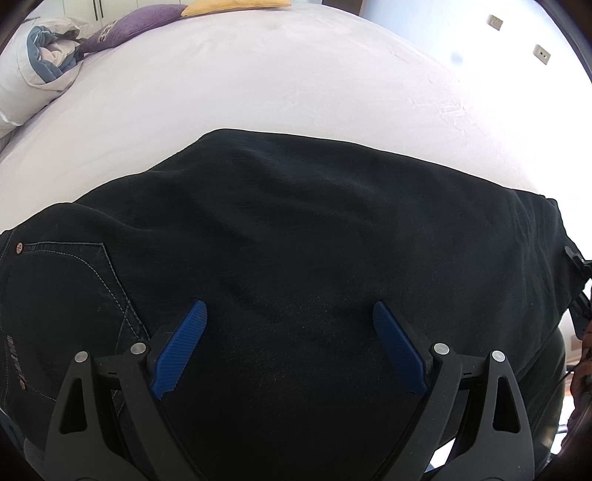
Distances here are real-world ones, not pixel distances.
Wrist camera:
What's the spatial distance between the spot at 172,374 and the spot at 275,371? Round it. Say it as you would aloud.
two inches

Give an estimate of the distance between the spot at 370,202 and the spot at 258,251. Round it. Say it as you would aloud.
three inches

What's farther from the viewpoint: the spot at 172,374 or the spot at 227,279?
the spot at 227,279

How long would a straight line from the spot at 233,325 to the spot at 342,199 be? Round it. Say it as you would aloud.
four inches

What distance separates the spot at 342,199 from the camera? Round it. Say it as you would aloud.
five inches

